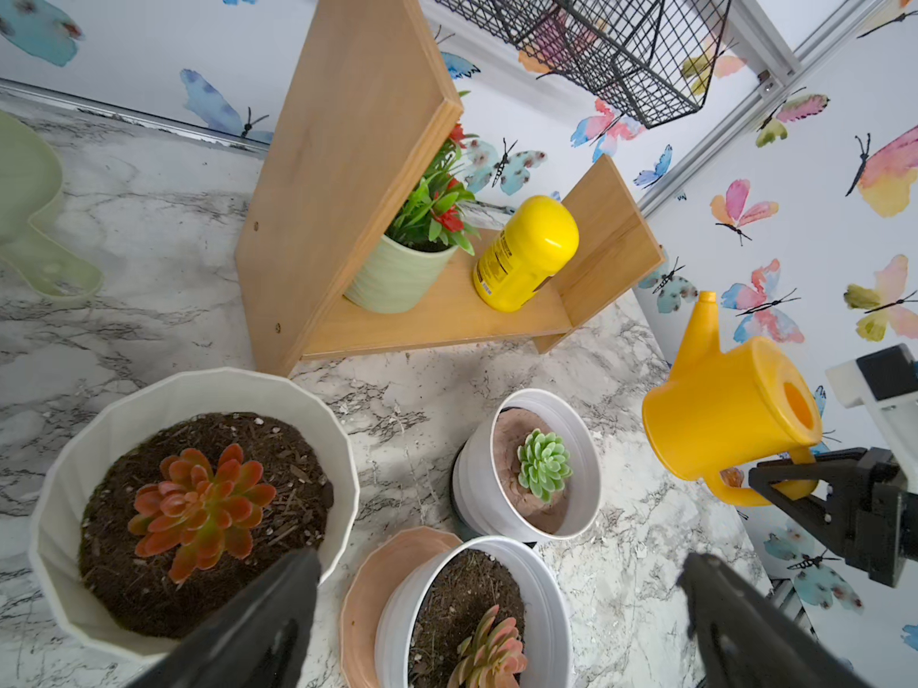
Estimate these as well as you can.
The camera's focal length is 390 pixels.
### How far are the fingers' ends from the pot at column 223, row 390?
Roughly 23.2 centimeters

### What lateral correction lines the TCP up with the succulent at column 201, row 509?
Left 16.2 centimeters

### How far forward of the tool tip is the succulent at column 201, row 509, along the tool axis?
Roughly 8.9 centimeters

